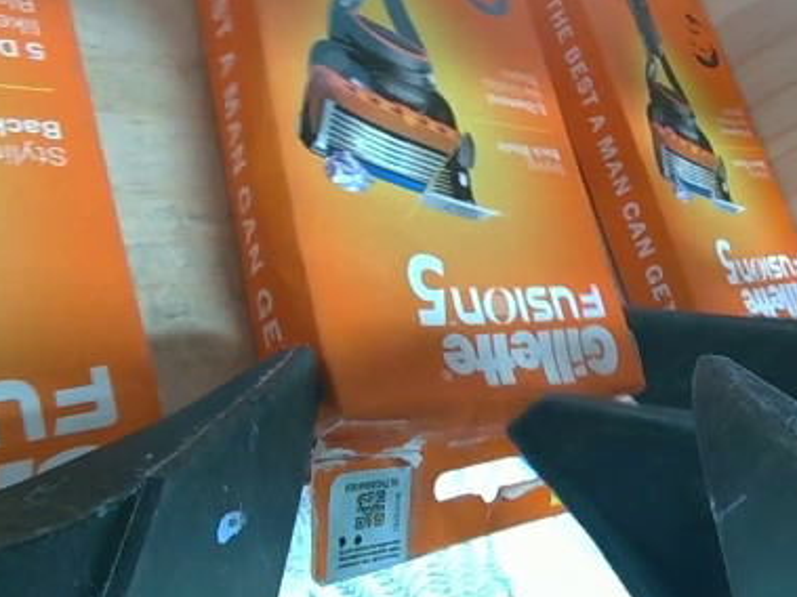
Moving sideways at a steady speed, the orange pack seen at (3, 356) would exit the picture slowest by heading which way, left or right?
Answer:
Right
A stop to keep the orange pack from being dragged toward the gripper should go on which side of the orange pack, left or right, in the camera's view?
Answer:
Right
